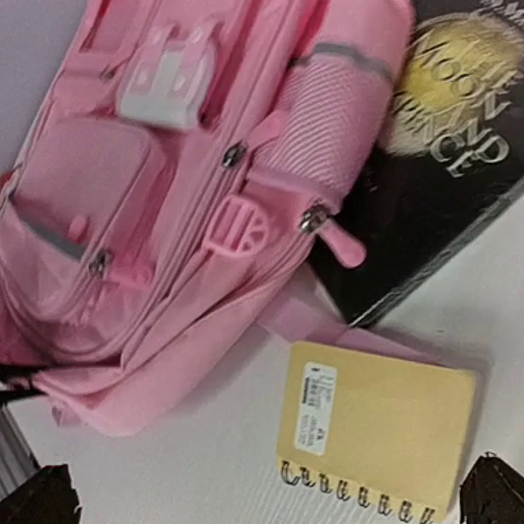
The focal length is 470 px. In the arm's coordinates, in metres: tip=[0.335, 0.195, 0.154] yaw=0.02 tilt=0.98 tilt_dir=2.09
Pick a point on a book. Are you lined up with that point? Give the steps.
Book: pixel (505, 80)
Where the gripper would land if lowered vertically: (445, 448)
Offset right in the picture ≈ 0.066 m
Offset up in the picture ≈ 0.187 m
Picture right, in the arm's axes = (cos(yaw), sin(yaw)) = (cos(0.02), sin(0.02)) = (1.000, 0.020)
Picture up, in the arm's axes = (-sin(yaw), cos(yaw)) = (-0.020, 1.000)
Move = offset right · picture right + offset up · picture up = 0.066 · (1.000, 0.020) + 0.187 · (-0.020, 1.000) = (0.062, 0.188) m
Goal = tip + move = (0.335, 0.195) + (0.062, 0.188) = (0.397, 0.383) m
Length of the move = √(0.062² + 0.188²) = 0.198 m
Lined up (within 0.02 m)? 0.198 ≥ 0.02, so no
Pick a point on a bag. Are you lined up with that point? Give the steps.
Bag: pixel (214, 112)
Where the gripper would land if lowered vertically: (445, 448)
Offset right in the picture ≈ -0.094 m
Offset up in the picture ≈ 0.193 m
Picture right, in the arm's axes = (cos(yaw), sin(yaw)) = (cos(0.02), sin(0.02)) = (1.000, 0.020)
Picture up, in the arm's axes = (-sin(yaw), cos(yaw)) = (-0.020, 1.000)
Move = offset right · picture right + offset up · picture up = -0.094 · (1.000, 0.020) + 0.193 · (-0.020, 1.000) = (-0.098, 0.191) m
Goal = tip + move = (0.335, 0.195) + (-0.098, 0.191) = (0.237, 0.386) m
Length of the move = √((-0.098)² + 0.191²) = 0.215 m
Lined up (within 0.02 m)? 0.215 ≥ 0.02, so no
